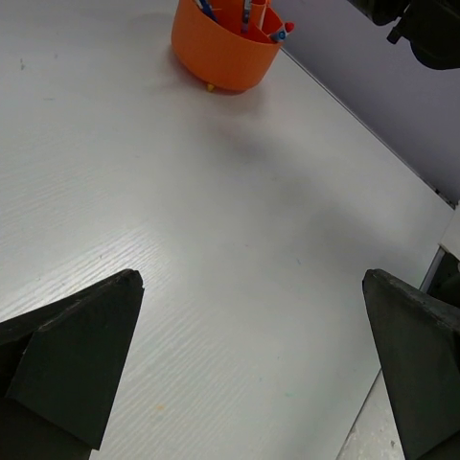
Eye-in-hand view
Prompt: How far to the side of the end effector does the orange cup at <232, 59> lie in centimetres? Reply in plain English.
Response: 3.7 cm left or so.

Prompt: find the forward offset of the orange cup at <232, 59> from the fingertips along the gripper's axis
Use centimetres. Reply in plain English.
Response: About 40.2 cm.

